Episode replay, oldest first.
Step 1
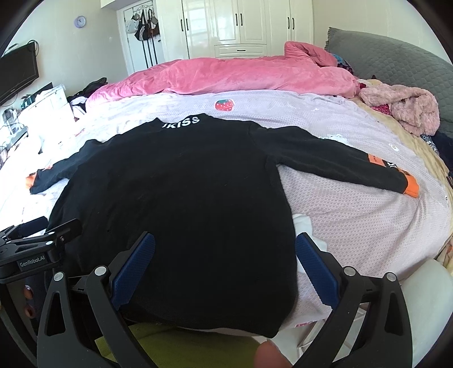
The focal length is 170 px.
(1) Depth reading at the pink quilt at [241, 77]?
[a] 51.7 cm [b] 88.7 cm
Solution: [a]
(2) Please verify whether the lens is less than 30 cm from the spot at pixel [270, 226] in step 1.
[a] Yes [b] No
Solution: [a]
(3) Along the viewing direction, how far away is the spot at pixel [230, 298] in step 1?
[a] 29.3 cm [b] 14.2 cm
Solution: [b]
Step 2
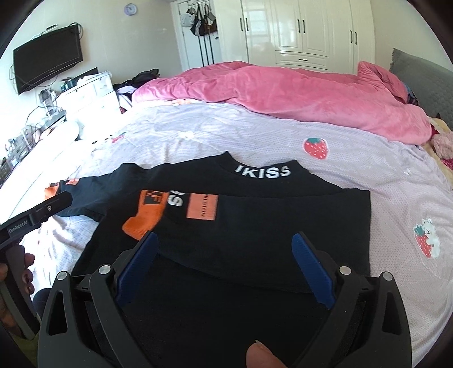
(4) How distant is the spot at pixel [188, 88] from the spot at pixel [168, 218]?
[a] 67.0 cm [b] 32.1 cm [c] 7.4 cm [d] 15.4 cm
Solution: [a]
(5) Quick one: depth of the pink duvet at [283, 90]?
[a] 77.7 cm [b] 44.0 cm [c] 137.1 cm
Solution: [b]
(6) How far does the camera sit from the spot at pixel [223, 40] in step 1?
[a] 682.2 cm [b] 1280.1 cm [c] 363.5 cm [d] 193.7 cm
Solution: [d]
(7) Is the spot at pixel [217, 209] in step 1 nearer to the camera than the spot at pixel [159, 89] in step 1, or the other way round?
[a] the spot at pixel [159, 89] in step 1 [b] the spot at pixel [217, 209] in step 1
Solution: [b]
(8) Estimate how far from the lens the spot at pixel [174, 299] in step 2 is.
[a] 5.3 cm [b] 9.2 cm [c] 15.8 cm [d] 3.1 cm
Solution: [c]
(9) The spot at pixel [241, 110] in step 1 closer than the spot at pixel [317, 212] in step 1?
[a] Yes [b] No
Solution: [b]
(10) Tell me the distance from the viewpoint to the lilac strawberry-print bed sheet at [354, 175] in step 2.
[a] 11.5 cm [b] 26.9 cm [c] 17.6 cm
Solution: [b]
